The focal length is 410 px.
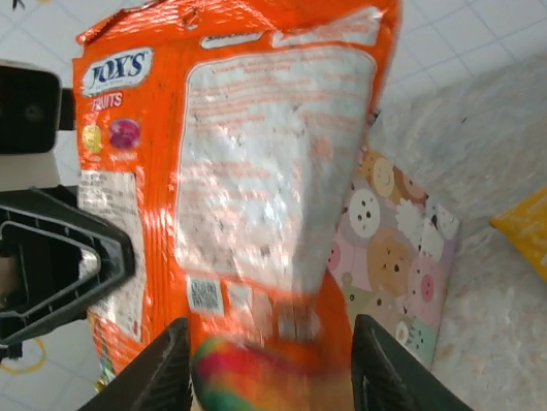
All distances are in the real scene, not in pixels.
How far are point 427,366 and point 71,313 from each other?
1.113ft

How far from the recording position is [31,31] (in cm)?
64.8

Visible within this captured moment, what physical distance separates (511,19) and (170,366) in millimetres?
657

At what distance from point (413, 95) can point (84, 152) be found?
2.438 feet

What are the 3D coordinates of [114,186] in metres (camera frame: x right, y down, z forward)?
(-0.057, -0.007, 0.144)

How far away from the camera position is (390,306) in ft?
1.236

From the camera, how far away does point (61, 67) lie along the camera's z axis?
2.188ft

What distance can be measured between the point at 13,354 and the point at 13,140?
0.610m

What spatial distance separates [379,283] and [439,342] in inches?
3.70

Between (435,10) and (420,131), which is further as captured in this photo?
(420,131)

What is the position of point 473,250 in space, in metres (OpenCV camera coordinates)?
(0.214, 0.048, 0.438)

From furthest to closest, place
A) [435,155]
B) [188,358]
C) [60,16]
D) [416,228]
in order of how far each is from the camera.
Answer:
[60,16], [435,155], [416,228], [188,358]

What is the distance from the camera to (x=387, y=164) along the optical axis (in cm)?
43.0

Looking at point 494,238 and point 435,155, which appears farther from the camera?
point 435,155

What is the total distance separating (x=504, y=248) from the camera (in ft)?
1.340

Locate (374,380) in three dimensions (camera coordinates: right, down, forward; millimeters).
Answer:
(19, 33, 78)

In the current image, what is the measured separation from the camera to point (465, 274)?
0.427 m

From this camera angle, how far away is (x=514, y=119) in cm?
51.0

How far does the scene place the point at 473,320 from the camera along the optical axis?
1.273ft

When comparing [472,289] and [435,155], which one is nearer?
[472,289]

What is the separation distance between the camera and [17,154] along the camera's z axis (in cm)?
18.9

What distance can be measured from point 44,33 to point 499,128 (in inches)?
28.23

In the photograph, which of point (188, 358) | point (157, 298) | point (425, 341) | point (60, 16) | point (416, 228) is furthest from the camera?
point (60, 16)
